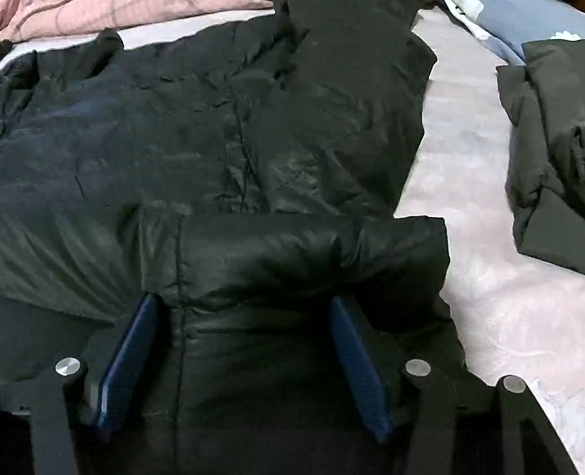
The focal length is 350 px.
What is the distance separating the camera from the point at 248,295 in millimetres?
108

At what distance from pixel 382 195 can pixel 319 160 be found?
0.034 meters

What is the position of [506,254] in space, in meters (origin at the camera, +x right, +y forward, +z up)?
(0.113, 0.156, -0.011)

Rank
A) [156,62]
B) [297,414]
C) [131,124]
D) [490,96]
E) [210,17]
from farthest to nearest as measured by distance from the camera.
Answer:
[210,17] → [490,96] → [156,62] → [131,124] → [297,414]

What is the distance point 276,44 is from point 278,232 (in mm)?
162

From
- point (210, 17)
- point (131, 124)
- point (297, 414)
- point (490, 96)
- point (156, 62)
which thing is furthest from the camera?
point (210, 17)

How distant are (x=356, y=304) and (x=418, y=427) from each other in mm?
52

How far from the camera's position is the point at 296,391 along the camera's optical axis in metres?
0.095

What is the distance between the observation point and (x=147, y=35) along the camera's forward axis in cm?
35.4

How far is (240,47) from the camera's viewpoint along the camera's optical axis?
0.696 feet

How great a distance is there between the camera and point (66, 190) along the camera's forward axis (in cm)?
14.8

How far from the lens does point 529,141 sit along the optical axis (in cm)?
18.0

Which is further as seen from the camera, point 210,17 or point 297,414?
point 210,17

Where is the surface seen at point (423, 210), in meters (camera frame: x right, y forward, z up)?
(0.070, 0.175, 0.013)

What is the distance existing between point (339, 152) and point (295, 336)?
76mm

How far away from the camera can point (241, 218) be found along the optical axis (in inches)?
4.30

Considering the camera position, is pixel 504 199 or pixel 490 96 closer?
pixel 504 199

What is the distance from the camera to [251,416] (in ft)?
0.280

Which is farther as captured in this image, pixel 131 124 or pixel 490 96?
pixel 490 96

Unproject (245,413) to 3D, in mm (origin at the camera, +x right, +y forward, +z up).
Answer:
(-11, 86, -49)

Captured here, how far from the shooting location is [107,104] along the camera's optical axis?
0.194 meters

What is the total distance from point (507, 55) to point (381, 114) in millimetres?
341

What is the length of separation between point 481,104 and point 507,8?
0.260m
